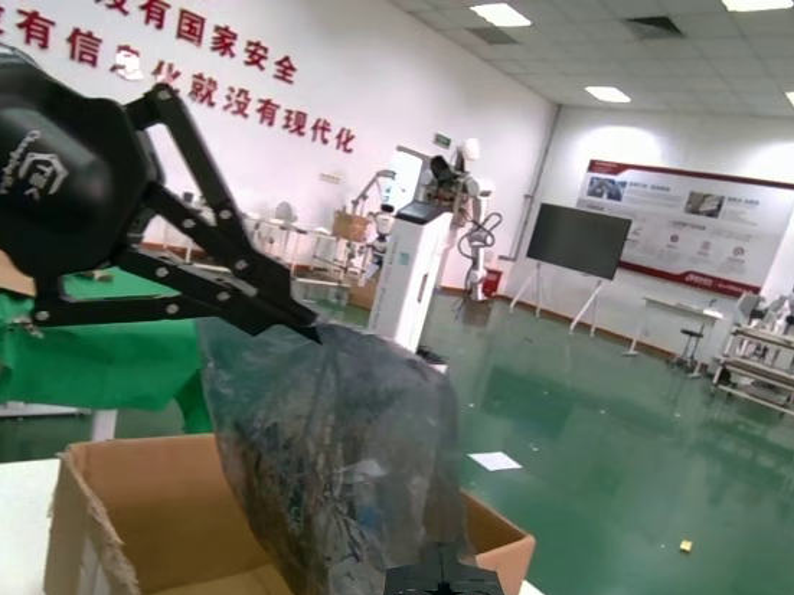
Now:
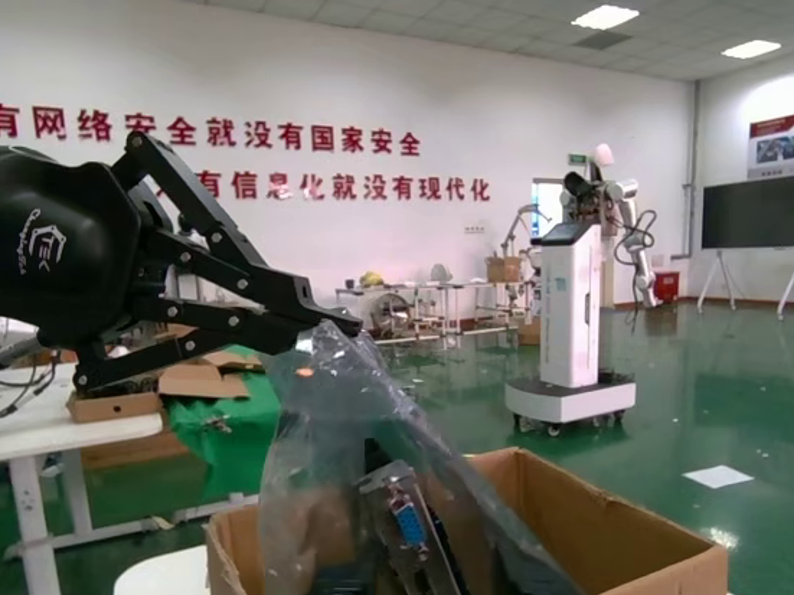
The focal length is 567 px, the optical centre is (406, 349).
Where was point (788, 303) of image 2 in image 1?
[580, 322]
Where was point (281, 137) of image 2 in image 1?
[142, 8]
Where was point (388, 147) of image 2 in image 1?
[261, 64]
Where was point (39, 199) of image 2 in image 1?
[40, 120]
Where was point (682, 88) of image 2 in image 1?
[546, 107]
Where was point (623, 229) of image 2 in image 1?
[470, 224]
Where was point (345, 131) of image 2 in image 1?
[218, 29]
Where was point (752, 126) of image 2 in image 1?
[591, 161]
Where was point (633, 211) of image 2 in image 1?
[483, 209]
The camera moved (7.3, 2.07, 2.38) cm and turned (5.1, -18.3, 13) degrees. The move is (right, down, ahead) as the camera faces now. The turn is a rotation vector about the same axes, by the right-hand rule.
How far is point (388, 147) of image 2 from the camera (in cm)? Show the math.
Match in image 1: (261, 64)
Lens distortion: small
With the camera's turn undone = (261, 64) rotated by (-5.1, 18.3, -13) degrees = (396, 152)
Disparity in x = 396 - 388 = 8 px, too small to triangulate
Estimated depth ≈ 615.1 cm
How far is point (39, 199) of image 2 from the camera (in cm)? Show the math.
Match in image 1: (40, 120)
Lens distortion: small
With the camera's turn undone = (40, 120) rotated by (-5.1, 18.3, -13) degrees = (235, 259)
Disparity in x = 235 - 39 = 196 px
Pixels from centre = 235 - 406 = -171 px
Depth = (focal length × move right - pixels from centre × move ahead) / disparity = (567 × 7.3 - (-171) × 2.38) / 196 = (4139.1 - (-406.98)) / 196 = 4546.08 / 196 = 23.2 cm
